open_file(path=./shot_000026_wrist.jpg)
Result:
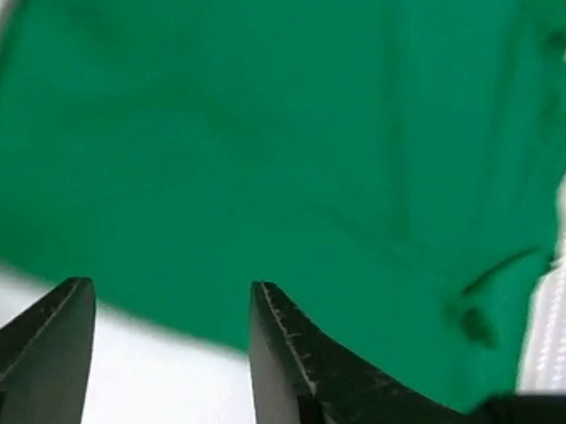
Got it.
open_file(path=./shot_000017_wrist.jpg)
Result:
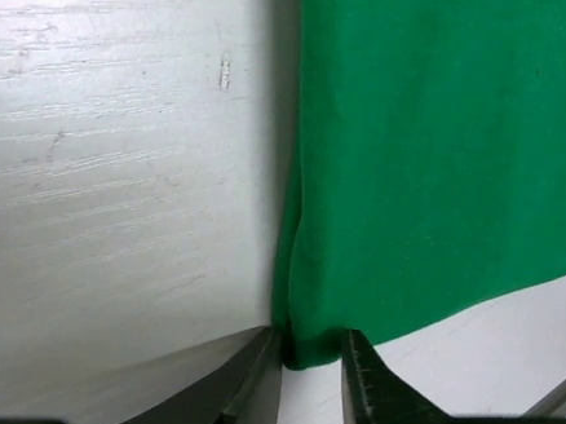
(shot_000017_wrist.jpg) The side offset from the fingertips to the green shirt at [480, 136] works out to two inches to the right.
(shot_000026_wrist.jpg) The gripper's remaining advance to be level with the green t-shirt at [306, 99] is six inches.
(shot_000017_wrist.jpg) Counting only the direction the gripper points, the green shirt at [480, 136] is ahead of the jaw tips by three inches.
